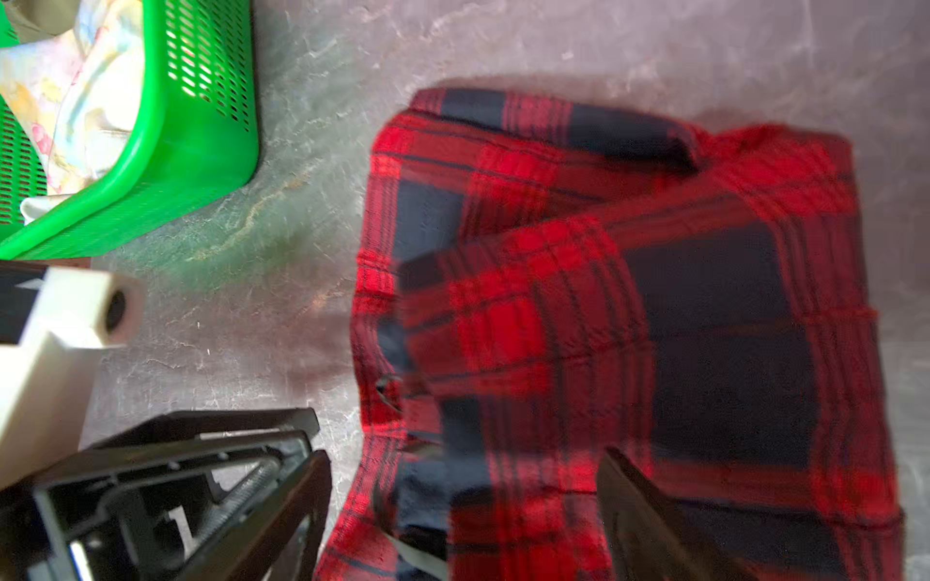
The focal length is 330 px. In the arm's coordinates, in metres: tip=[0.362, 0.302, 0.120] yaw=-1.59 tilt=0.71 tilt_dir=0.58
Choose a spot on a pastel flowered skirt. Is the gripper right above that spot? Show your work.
Pastel flowered skirt: at (75, 100)
Spot straight below the gripper: (534, 392)
Gap right in the picture ~ -0.352 m
Gap up in the picture ~ 0.209 m
Picture right, in the arm's axes = (cos(yaw), sin(yaw)) = (cos(-1.59), sin(-1.59)) = (-0.019, -1.000)
Picture up, in the arm's axes = (-sin(yaw), cos(yaw)) = (1.000, -0.019)
Move = gap right * picture right + gap up * picture up = -0.352 * (-0.019, -1.000) + 0.209 * (1.000, -0.019) = (0.216, 0.348) m
Target = tip + move = (0.362, 0.302) + (0.216, 0.348) = (0.578, 0.650) m
Length of the move = sqrt(0.216**2 + 0.348**2) = 0.410 m
Lined up (within 0.02 m)? 0.410 >= 0.02, so no
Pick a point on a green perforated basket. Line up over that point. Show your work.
Green perforated basket: at (201, 150)
Spot straight below the gripper: (534, 392)
Gap right in the picture ~ -0.230 m
Gap up in the picture ~ 0.158 m
Picture right, in the arm's axes = (cos(yaw), sin(yaw)) = (cos(-1.59), sin(-1.59)) = (-0.019, -1.000)
Picture up, in the arm's axes = (-sin(yaw), cos(yaw)) = (1.000, -0.019)
Move = gap right * picture right + gap up * picture up = -0.230 * (-0.019, -1.000) + 0.158 * (1.000, -0.019) = (0.162, 0.227) m
Target = tip + move = (0.362, 0.302) + (0.162, 0.227) = (0.524, 0.529) m
Length of the move = sqrt(0.162**2 + 0.227**2) = 0.279 m
Lined up before moving (within 0.02 m)? 0.279 >= 0.02, so no
